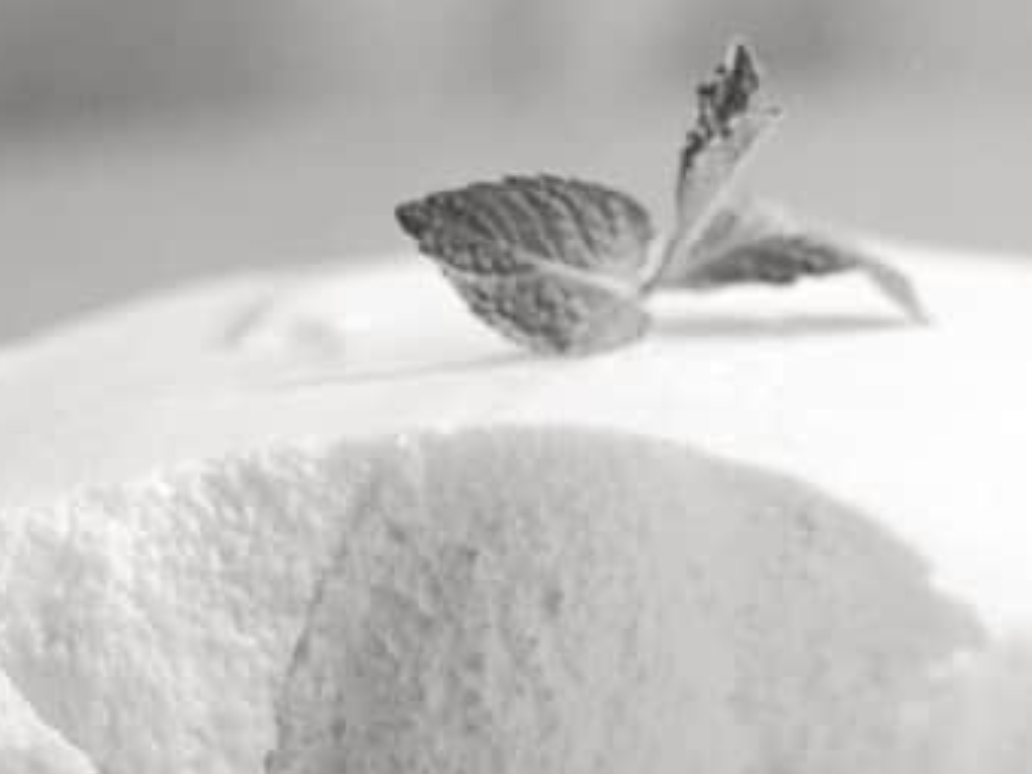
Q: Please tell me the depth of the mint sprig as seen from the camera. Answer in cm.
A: about 28.7 centimeters
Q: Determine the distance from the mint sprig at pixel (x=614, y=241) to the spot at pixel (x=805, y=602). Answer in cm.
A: about 3.8 centimeters
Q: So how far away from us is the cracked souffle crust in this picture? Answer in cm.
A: about 26.5 centimeters
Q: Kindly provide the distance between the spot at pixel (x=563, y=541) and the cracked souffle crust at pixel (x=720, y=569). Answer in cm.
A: about 1.3 centimeters
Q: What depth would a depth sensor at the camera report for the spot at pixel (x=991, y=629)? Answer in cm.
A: about 24.7 centimeters
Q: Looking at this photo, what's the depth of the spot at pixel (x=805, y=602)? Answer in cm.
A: about 26.0 centimeters
